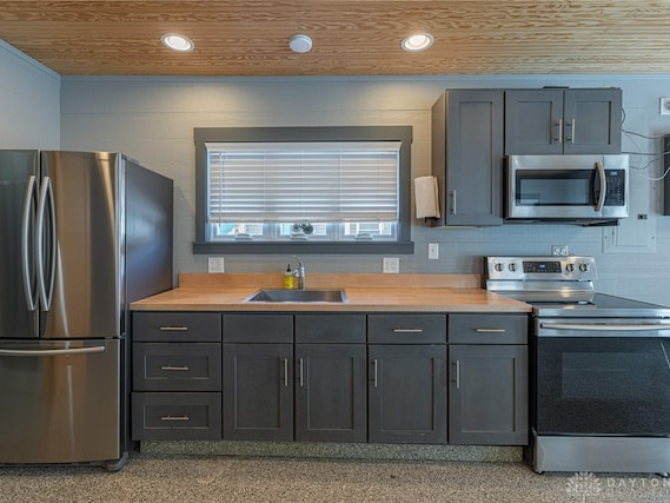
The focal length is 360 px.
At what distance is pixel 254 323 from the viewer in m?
2.04

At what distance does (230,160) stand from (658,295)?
3.38 m

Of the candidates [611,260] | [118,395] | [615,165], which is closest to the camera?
[118,395]

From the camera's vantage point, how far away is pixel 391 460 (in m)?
2.14

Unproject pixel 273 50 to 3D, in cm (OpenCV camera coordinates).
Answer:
(-40, -131, 232)

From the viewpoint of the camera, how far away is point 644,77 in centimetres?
275

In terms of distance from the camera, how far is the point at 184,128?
2711 mm

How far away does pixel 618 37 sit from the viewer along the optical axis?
225 cm

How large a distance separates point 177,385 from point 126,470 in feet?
1.74

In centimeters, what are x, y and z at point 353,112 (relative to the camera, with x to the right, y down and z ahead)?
(14, -106, 273)

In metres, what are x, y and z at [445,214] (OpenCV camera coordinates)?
(0.73, -0.24, 2.41)

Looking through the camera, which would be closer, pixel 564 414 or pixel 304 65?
pixel 564 414

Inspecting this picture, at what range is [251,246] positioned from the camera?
271 cm

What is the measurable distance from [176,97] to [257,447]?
2.54 metres

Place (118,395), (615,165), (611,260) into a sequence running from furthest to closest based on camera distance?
(611,260) > (615,165) > (118,395)

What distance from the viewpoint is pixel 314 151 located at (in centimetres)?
273

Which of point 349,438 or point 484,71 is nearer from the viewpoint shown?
point 349,438

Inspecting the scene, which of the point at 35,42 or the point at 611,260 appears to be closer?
the point at 35,42

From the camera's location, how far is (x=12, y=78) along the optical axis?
2.25 m

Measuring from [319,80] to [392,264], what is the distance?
150cm

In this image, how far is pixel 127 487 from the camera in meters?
1.85

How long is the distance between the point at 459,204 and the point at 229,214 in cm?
167

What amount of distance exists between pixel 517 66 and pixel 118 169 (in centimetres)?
271
